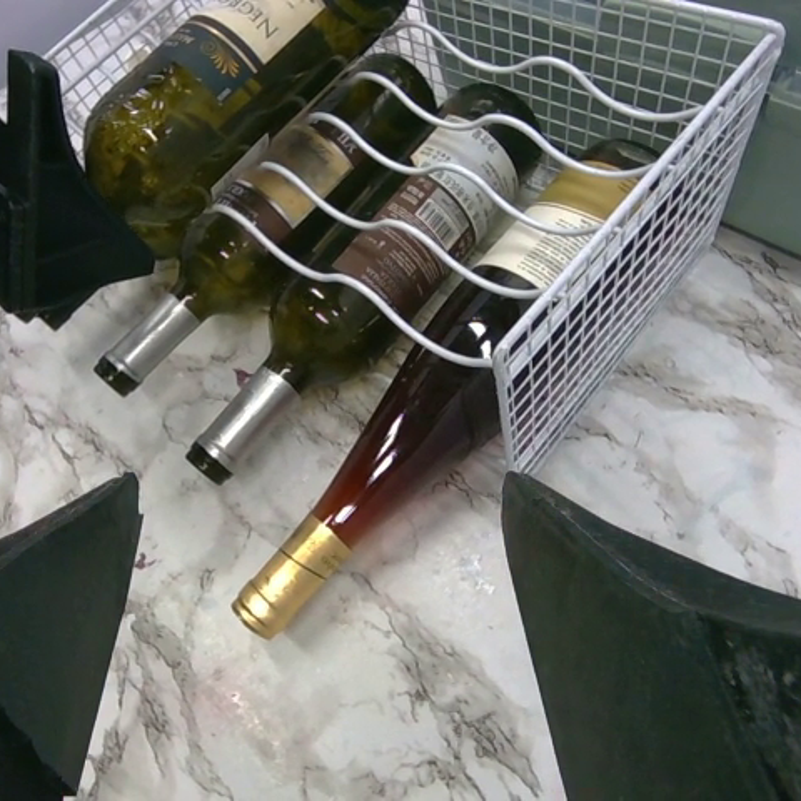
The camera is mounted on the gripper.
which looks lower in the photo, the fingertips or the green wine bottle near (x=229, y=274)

the fingertips

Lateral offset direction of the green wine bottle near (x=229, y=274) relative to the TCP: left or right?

left

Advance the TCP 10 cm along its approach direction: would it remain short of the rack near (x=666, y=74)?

yes

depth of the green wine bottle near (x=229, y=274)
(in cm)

41.0 cm

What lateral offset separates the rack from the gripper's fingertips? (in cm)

right: 16.8 cm

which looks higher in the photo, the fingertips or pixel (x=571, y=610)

the fingertips

